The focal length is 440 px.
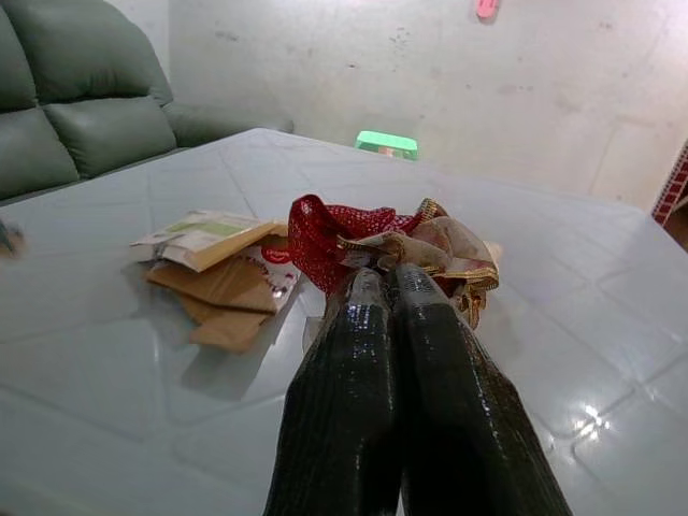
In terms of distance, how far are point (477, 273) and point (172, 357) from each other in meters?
0.217

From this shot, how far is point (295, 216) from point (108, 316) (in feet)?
0.760

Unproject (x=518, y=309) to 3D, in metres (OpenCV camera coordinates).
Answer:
(0.161, 0.050, 0.393)

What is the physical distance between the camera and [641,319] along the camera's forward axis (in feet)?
1.337

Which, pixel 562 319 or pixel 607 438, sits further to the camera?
pixel 562 319

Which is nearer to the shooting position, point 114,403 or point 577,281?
point 114,403

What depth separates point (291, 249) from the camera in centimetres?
13.2

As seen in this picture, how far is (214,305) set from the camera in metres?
0.312

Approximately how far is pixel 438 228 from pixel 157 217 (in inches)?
15.71

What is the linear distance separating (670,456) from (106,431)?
315mm

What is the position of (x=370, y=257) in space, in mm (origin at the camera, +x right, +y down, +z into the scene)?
(8, 1, 117)

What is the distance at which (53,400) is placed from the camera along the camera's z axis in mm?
231

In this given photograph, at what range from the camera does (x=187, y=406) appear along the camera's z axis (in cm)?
23.9

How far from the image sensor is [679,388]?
1.042 ft

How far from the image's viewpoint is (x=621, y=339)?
1.215ft

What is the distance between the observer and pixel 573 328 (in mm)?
376

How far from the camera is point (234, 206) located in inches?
20.48

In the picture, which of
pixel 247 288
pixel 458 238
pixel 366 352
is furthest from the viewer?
pixel 247 288

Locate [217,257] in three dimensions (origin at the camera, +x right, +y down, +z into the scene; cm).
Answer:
(-9.3, 0.3, 32.9)

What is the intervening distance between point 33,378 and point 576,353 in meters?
0.370

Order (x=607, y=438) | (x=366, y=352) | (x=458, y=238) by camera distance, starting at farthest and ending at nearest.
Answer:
(x=607, y=438) > (x=458, y=238) > (x=366, y=352)

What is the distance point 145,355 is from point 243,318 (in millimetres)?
63

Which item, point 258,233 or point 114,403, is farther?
point 258,233
